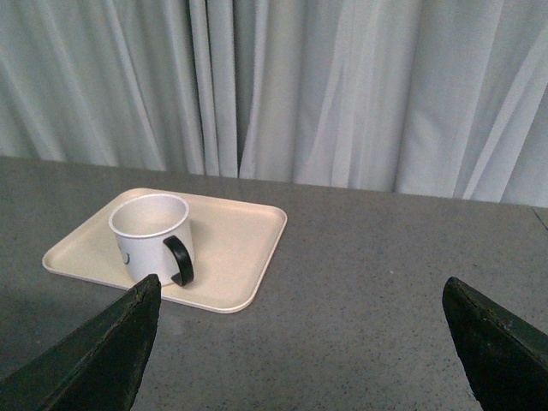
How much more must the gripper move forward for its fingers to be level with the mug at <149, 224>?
12.5 inches
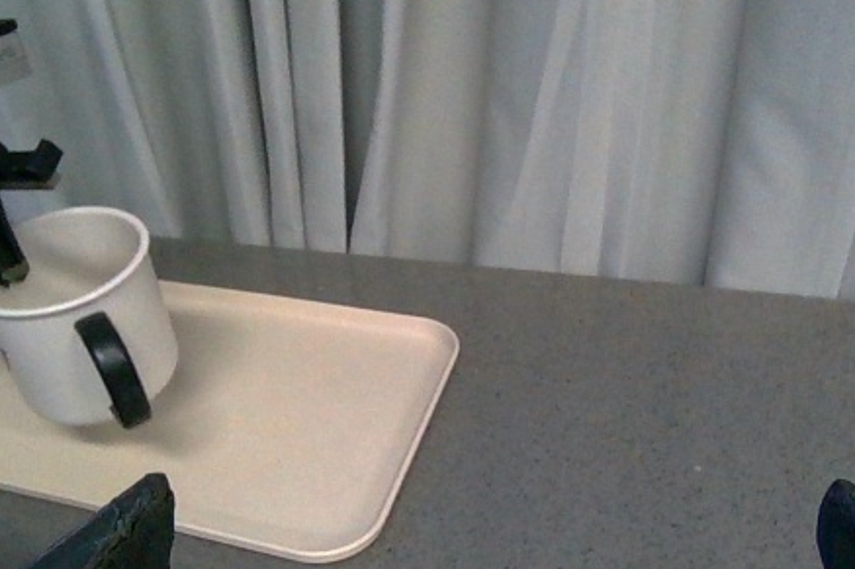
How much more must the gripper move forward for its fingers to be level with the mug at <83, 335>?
10.1 inches
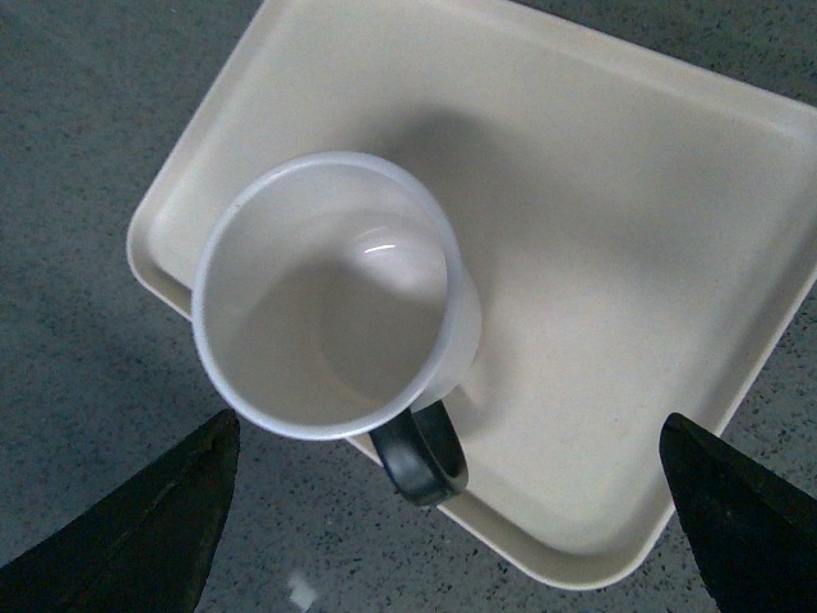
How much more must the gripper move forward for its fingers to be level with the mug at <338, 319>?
5.4 inches
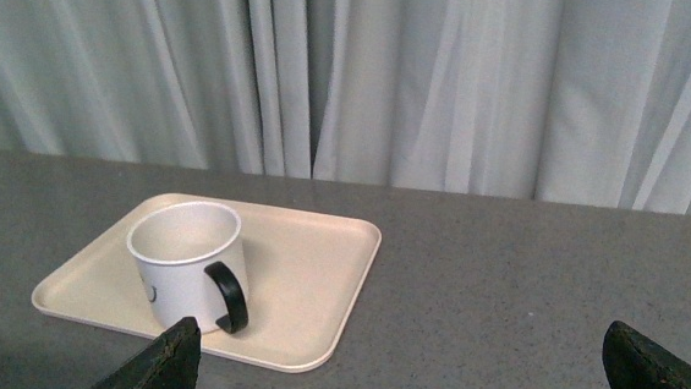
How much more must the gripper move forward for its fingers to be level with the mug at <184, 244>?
12.5 inches
